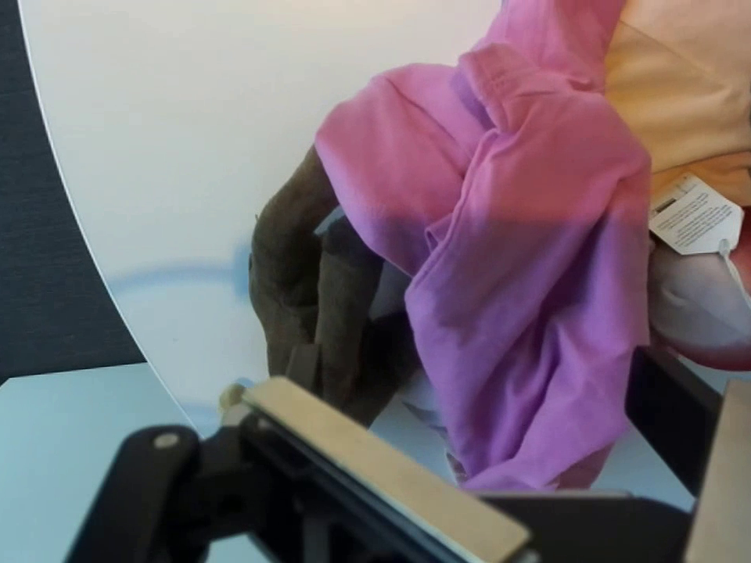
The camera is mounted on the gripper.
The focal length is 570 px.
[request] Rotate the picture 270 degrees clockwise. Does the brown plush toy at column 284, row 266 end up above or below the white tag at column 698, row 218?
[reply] below
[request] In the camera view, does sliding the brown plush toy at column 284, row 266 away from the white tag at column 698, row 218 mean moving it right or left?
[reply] left
